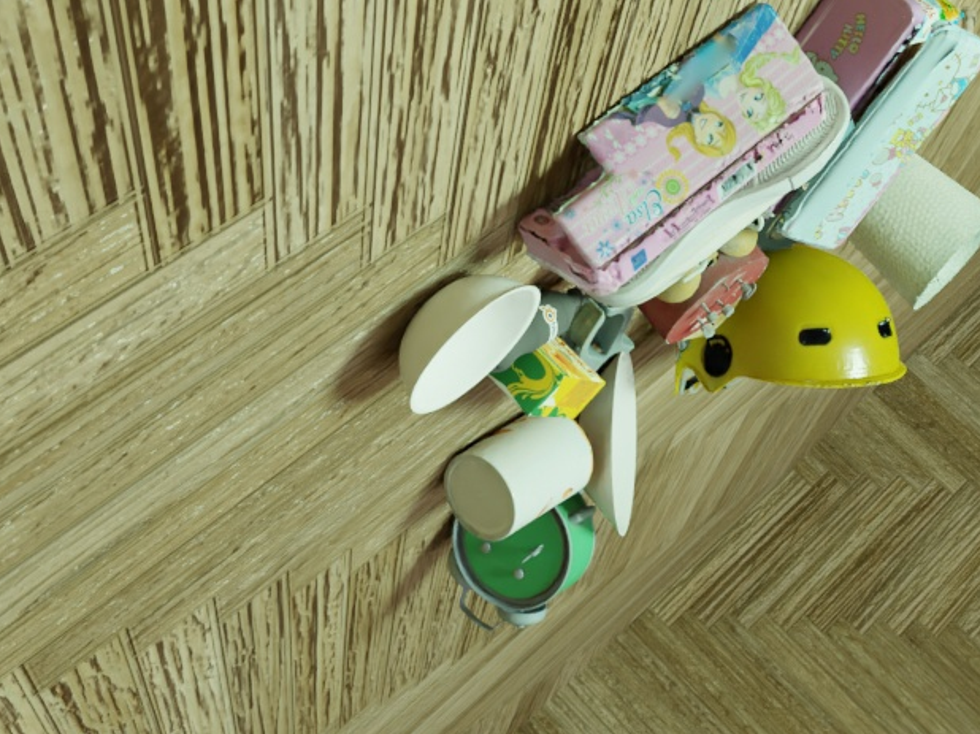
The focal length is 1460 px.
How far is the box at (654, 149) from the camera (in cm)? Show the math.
Endpoints: (536, 259), (800, 45)
Physical size ~ 22.5 cm
Size in pixels = sqrt((800 - 536)**2 + (259 - 45)**2) = 340 px
Distance from the camera = focal length * physical size / size in pixels = 1460 * 22.5 / 340 = 96.6 cm
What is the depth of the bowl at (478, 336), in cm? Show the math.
Endpoints: (410, 408), (537, 288)
Physical size ~ 11.3 cm
Size in pixels = sqrt((537 - 410)**2 + (408 - 288)**2) = 175 px
Distance from the camera = focal length * physical size / size in pixels = 1460 * 11.3 / 175 = 94.3 cm
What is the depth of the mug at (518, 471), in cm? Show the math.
Endpoints: (452, 513), (583, 432)
Physical size ~ 13.3 cm
Size in pixels = sqrt((583 - 452)**2 + (513 - 432)**2) = 154 px
Distance from the camera = focal length * physical size / size in pixels = 1460 * 13.3 / 154 = 126.1 cm
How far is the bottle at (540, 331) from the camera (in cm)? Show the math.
Endpoints: (550, 290), (499, 371)
Physical size ~ 7.0 cm
Size in pixels = sqrt((550 - 499)**2 + (371 - 290)**2) = 96 px
Distance from the camera = focal length * physical size / size in pixels = 1460 * 7.0 / 96 = 106.5 cm
